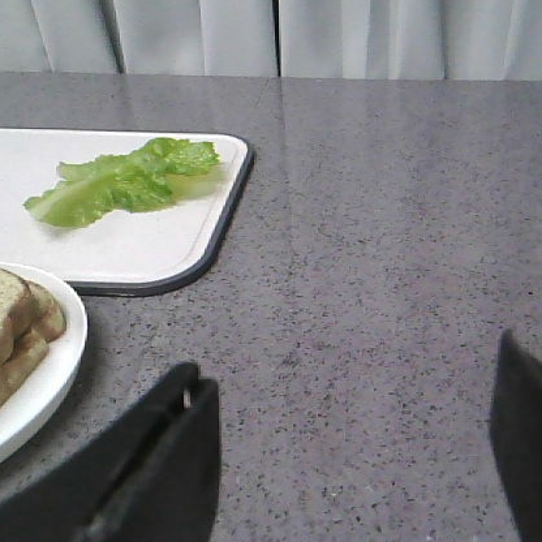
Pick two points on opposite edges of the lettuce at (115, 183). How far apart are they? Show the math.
Actual size ≈ 15.0 cm
Edge pixels: (26, 208), (217, 157)
Apparent size = √((217 − 26)² + (208 − 157)²) = 198 px
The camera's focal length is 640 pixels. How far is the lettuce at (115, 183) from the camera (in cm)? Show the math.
Distance from the camera = focal length × actual size ÷ apparent size = 640 × 15.0 ÷ 198 = 48.5 cm
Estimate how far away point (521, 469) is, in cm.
9.9
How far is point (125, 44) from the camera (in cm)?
77.6
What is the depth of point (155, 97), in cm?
73.2
